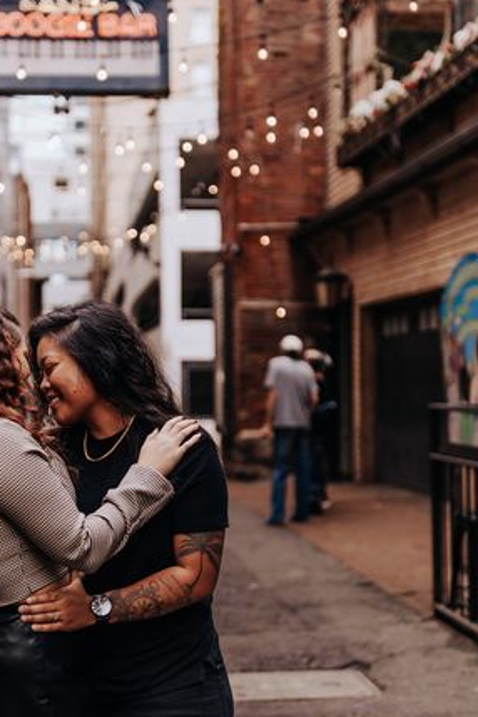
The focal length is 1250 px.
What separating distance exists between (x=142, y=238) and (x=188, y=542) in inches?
1729

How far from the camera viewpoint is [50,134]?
19.0m

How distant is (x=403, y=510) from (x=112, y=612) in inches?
512

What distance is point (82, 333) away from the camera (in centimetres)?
271

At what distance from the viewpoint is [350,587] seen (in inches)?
384

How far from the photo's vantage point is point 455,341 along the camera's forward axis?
9.08m

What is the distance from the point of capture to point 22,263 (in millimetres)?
75495

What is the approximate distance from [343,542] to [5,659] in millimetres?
10132

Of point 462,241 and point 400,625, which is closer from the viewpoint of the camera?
point 400,625

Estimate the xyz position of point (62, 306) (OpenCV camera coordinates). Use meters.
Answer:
(-0.40, -0.12, 2.79)

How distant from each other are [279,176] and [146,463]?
65.0ft

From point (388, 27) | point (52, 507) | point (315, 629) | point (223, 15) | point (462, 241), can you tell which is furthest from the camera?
point (223, 15)

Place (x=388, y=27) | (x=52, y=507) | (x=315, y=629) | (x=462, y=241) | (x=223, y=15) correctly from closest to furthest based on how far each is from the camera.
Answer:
(x=52, y=507), (x=315, y=629), (x=462, y=241), (x=388, y=27), (x=223, y=15)

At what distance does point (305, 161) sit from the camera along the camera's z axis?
22.1 m

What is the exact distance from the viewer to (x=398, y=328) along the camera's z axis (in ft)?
61.8

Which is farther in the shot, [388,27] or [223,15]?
[223,15]

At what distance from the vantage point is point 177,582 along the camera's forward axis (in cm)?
263

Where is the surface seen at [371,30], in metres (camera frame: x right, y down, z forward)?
(2.00, -4.94, 19.10)

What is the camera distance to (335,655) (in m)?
7.34

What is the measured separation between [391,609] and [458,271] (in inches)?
95.9

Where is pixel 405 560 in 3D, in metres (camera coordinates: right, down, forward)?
(1.48, 1.80, 11.16)

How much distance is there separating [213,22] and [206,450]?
226ft

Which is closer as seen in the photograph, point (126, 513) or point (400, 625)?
point (126, 513)
